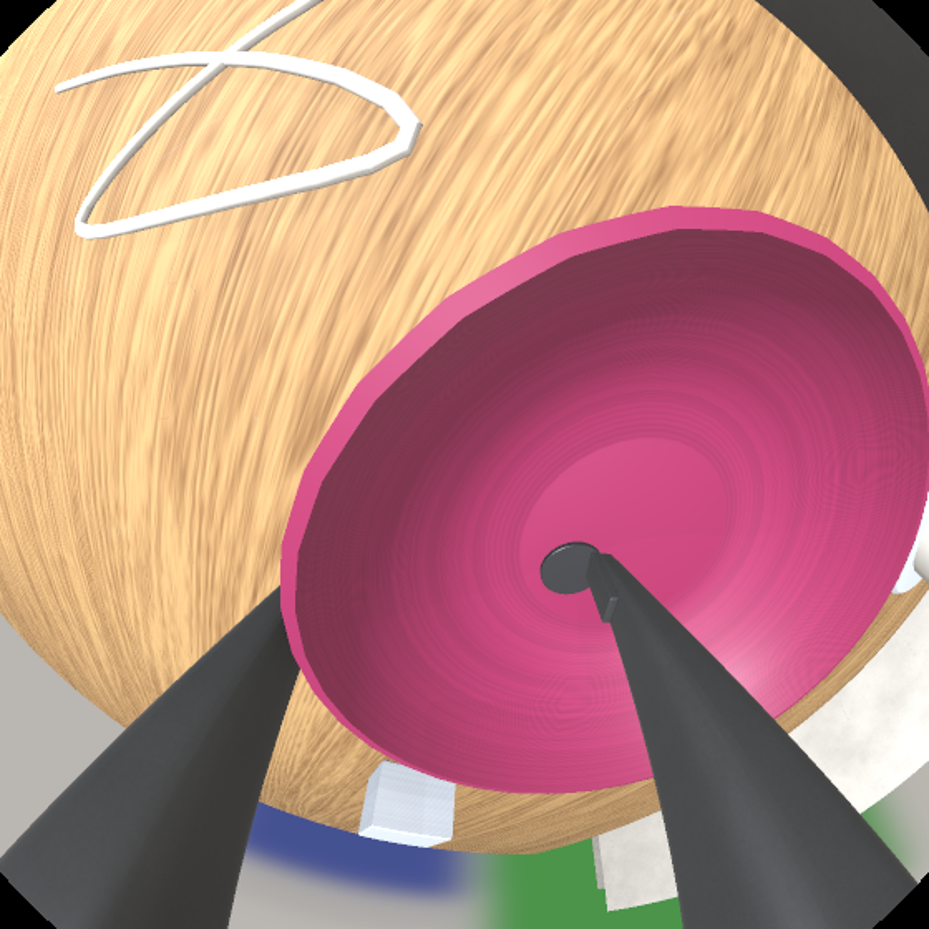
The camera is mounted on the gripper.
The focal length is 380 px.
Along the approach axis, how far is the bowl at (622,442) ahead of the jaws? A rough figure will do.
9 mm.

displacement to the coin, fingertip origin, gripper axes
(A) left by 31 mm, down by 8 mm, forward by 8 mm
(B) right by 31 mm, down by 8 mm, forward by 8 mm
B

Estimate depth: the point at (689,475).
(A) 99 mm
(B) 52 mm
A

